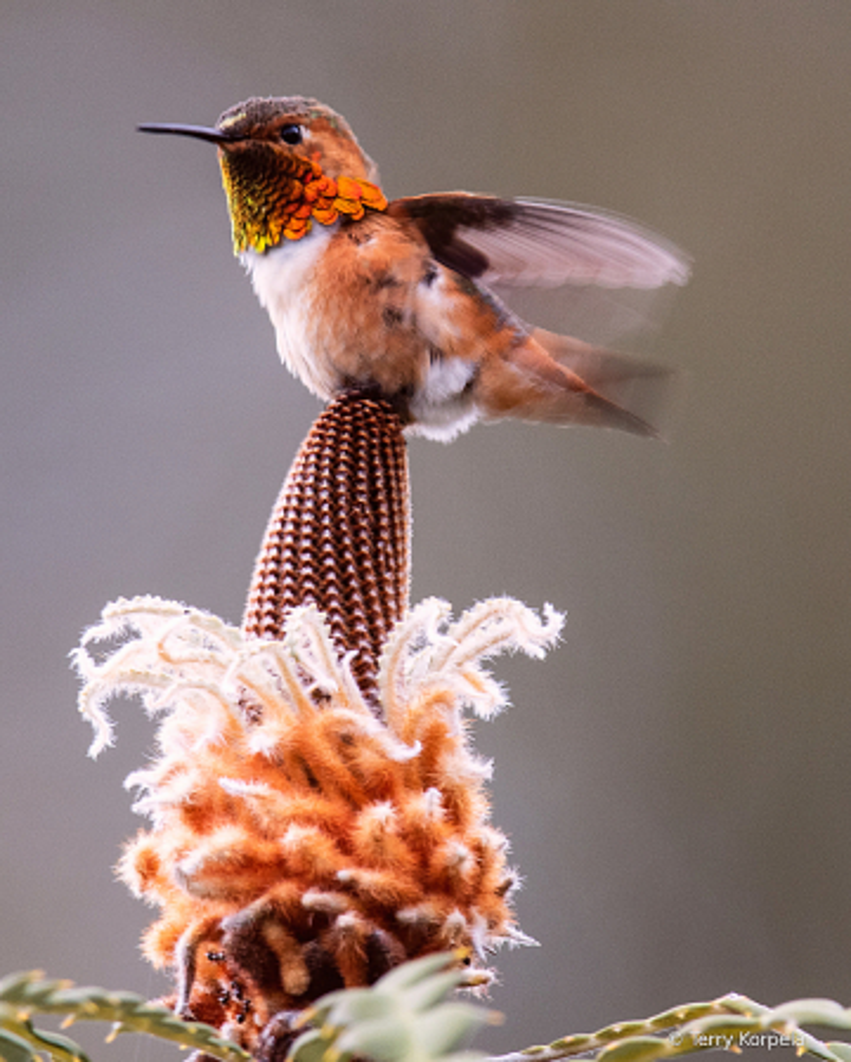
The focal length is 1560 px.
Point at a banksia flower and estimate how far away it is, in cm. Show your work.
Location: (313, 755)
Endpoints: (280, 1058), (360, 396)
Span in the image = √((360 - 280)² + (1058 - 396)²) = 667 px
True span ≈ 8.7 cm
Distance from the camera = focal length × true span / span in the image = 1560 × 8.7 / 667 = 20.3 cm
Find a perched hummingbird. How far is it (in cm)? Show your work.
Location: (424, 277)
Endpoints: (140, 126), (660, 391)
Span in the image = √((660 - 140)² + (391 - 126)²) = 584 px
True span ≈ 9.2 cm
Distance from the camera = focal length × true span / span in the image = 1560 × 9.2 / 584 = 24.6 cm
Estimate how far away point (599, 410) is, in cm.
25.0
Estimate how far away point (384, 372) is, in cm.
23.9
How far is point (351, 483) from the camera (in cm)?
22.4
